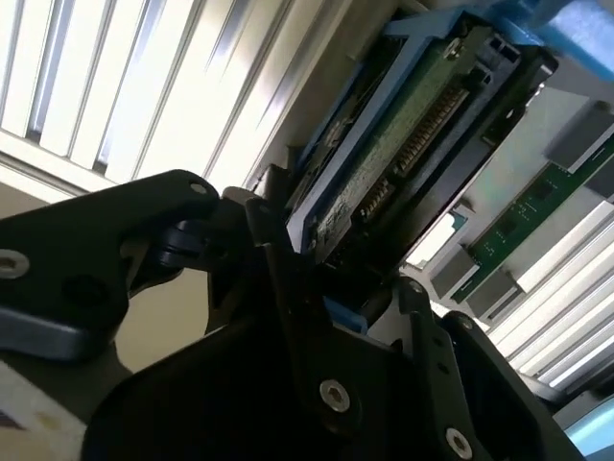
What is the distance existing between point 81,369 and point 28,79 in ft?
0.723

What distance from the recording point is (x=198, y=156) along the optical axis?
0.234 m

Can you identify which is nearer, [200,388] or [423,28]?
[200,388]

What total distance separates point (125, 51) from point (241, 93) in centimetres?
6.5

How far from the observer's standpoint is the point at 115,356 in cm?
6.5

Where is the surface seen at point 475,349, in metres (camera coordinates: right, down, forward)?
(0.047, 0.033, 0.105)

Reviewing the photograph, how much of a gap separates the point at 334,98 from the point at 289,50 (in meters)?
0.035

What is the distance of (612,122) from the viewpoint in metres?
0.198

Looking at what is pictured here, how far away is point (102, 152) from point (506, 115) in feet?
0.739

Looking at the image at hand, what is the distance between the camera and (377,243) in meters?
0.110

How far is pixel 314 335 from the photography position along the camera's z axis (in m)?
0.077

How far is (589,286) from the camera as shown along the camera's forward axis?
28.4 centimetres

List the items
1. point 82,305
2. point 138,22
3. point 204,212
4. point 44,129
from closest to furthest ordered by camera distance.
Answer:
point 82,305 < point 204,212 < point 138,22 < point 44,129

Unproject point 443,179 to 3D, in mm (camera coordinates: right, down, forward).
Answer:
(36, -13, 100)

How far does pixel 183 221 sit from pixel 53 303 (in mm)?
42

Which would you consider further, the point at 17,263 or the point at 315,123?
the point at 315,123

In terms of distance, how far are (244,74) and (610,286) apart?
11.94 inches

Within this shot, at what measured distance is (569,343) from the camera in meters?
0.315

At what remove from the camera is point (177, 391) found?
62 mm

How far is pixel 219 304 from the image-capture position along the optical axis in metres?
0.103

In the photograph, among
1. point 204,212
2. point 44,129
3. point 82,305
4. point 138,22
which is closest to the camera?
point 82,305

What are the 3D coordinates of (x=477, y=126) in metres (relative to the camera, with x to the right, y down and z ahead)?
(0.043, -0.025, 0.094)

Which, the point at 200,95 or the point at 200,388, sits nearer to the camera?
the point at 200,388
